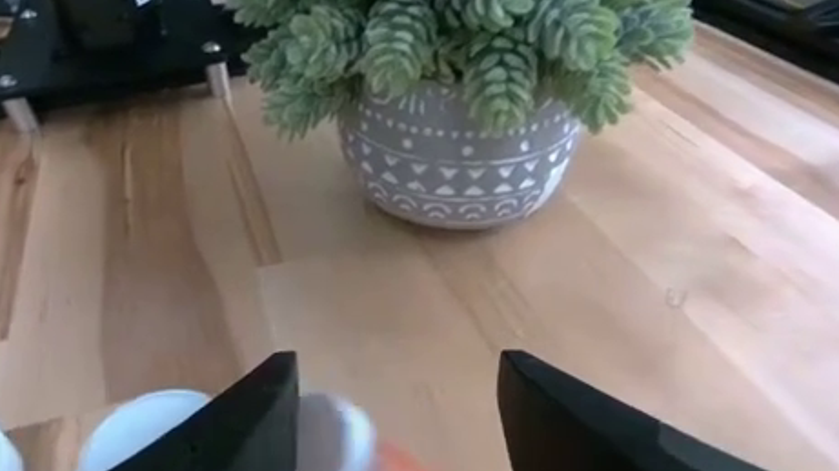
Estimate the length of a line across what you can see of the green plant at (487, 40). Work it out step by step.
True size ≈ 13.8 cm
Opposite edges: (259, 40), (690, 40)
Size in the image = 690 − 259 = 431 px
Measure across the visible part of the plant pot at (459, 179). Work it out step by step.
True size ≈ 8.1 cm
Opposite edges: (341, 140), (563, 174)
Size in the image = √((563 − 341)² + (174 − 140)²) = 225 px
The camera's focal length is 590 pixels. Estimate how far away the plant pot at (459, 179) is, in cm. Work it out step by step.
Distance from the camera = focal length × true size / size in the image = 590 × 8.1 / 225 = 21.2 cm
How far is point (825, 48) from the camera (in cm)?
31.1
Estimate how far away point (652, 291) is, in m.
0.20
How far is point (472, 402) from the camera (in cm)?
17.5
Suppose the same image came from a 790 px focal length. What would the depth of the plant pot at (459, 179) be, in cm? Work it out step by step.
Distance from the camera = focal length × true size / size in the image = 790 × 8.1 / 225 = 28.4 cm
